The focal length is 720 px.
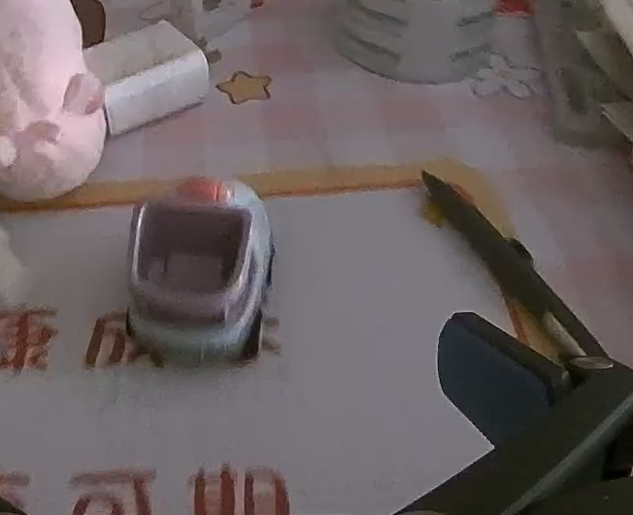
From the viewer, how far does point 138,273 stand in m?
0.208

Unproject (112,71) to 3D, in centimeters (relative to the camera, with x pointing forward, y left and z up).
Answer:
(29.3, 8.7, 7.9)

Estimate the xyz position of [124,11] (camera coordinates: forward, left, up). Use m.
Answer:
(0.377, 0.106, 0.136)

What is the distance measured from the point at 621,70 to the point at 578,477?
0.294 metres

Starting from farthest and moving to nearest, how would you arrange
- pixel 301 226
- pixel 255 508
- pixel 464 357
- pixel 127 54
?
pixel 127 54 > pixel 301 226 > pixel 255 508 > pixel 464 357

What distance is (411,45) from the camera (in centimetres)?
32.3

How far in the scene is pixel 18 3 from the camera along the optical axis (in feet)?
0.791

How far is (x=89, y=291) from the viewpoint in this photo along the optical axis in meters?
0.246

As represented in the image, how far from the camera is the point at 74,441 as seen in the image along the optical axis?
8.14 inches

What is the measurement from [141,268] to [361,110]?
0.491 feet

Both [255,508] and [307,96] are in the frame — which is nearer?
[255,508]

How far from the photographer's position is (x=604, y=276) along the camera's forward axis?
25.8 cm

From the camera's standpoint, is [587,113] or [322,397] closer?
[322,397]

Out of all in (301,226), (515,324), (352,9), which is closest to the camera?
(515,324)

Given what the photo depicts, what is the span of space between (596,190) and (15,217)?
0.238 m

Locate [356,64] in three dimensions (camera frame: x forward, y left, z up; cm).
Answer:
(34.7, -2.1, 9.4)

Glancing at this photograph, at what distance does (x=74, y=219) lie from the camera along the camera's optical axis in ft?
0.882

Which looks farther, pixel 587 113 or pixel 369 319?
pixel 587 113

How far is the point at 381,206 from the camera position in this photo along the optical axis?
0.280m

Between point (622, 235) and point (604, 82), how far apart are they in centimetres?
8.8

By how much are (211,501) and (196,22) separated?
239 mm

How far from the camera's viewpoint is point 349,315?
0.802ft

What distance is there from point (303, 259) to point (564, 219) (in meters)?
0.106
